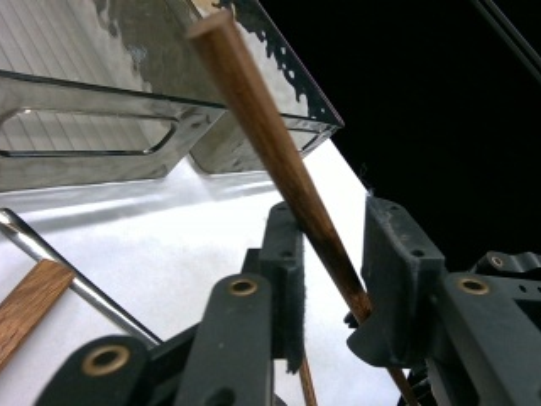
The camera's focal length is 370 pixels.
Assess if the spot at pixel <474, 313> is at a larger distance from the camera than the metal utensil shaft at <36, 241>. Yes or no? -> no
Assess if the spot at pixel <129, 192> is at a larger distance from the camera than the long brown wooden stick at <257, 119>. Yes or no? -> yes
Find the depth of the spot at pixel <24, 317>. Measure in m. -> 0.147 meters
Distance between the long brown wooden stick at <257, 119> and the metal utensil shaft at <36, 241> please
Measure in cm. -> 15.9 centimeters
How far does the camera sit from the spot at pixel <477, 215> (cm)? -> 104.0 centimeters
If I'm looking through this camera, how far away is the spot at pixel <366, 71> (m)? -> 1.111 meters
